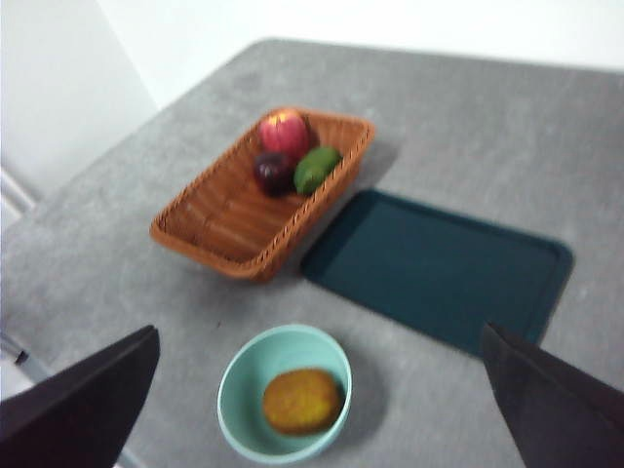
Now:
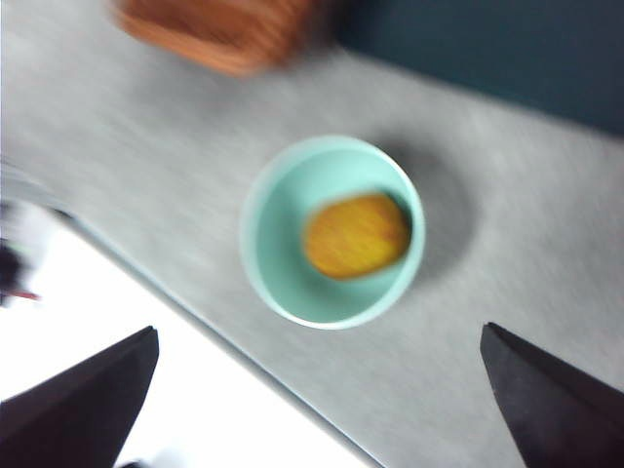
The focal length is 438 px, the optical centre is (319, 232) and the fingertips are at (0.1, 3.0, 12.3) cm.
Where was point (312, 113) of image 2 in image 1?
[279, 315]
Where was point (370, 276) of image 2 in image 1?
[305, 434]
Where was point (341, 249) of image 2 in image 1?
[291, 402]
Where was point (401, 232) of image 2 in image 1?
[336, 398]
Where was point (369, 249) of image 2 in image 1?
[311, 404]
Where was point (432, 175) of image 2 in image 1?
[360, 368]
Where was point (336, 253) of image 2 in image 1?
[286, 406]
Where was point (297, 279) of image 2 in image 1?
[248, 431]
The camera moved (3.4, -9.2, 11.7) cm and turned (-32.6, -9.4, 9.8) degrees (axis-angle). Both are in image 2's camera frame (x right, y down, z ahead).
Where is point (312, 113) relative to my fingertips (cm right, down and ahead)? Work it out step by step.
Match in image 1: (279, 315)
Lens distortion: small
Corrected for the turn = (279, 315) rotated by (32.6, 9.4, -9.8) degrees = (345, 56)
Parallax in y = 56 - 113 = -57 px
Pixels from centre = 56 - 232 = -176 px
Depth = (focal length × move down - pixels from centre × move ahead) / parallax = (438 × (-9.2) - (-176) × 11.7) / (-57) = (-4029.6 - (-2059.2)) / (-57) = -1970.4 / (-57) = 34.6 cm
Right of the camera = (x - centre x) × depth / focal length = (312 - 319) × 34.6 / 438 = -0.6 cm
Down from the camera = (y - centre y) × depth / focal length = (113 - 232) × 34.6 / 438 = -9.4 cm
From the fingertips = (right, down, depth) - fingertips = (-0.6, -9.4, 34.6) - (0.1, 3.0, 12.3) = (-0.7, -12.4, 22.3) cm
Is that point where the fingertips would close? no
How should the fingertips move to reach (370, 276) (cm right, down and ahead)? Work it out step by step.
Match in image 1: (305, 434)
Lens distortion: small
Corrected for the turn = (305, 434) rotated by (32.6, 9.4, -9.8) degrees = (388, 166)
Parallax in y = 166 - 276 = -110 px
Pixels from centre = 166 - 232 = -66 px
Depth = (focal length × move down - pixels from centre × move ahead) / parallax = (438 × (-9.2) - (-66) × 11.7) / (-110) = (-4029.6 - (-772.2)) / (-110) = -3257.4 / (-110) = 29.6 cm
Right of the camera = (x - centre x) × depth / focal length = (370 - 319) × 29.6 / 438 = 3.4 cm
Down from the camera = (y - centre y) × depth / focal length = (276 - 232) × 29.6 / 438 = 3.0 cm
From the fingertips = (right, down, depth) - fingertips = (3.4, 3.0, 29.6) - (0.1, 3.0, 12.3) = (3.3, 0.0, 17.3) cm
Is that point where the fingertips would close? no
